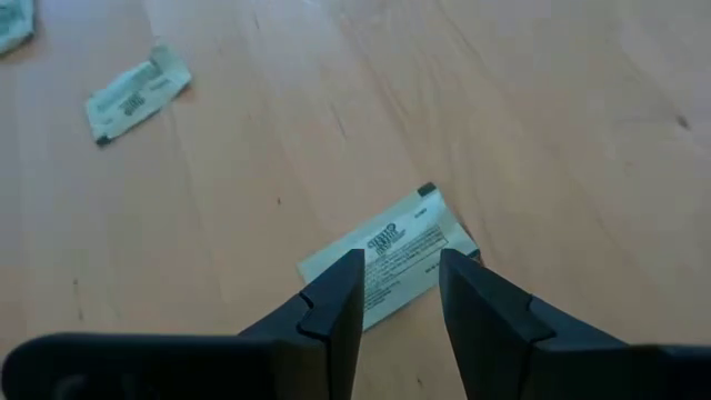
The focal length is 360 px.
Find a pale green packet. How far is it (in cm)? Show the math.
Location: (403, 238)
Edge pixels: (365, 222), (413, 298)
Size in pixels = √((413 - 365)² + (298 - 222)²) = 90 px
Real size ≈ 3.4 cm
Distance from the camera = focal length · real size / size in pixels = 360 · 3.4 / 90 = 13.6 cm
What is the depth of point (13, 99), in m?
0.213
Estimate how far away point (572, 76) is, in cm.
14.3
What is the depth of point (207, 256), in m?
0.153
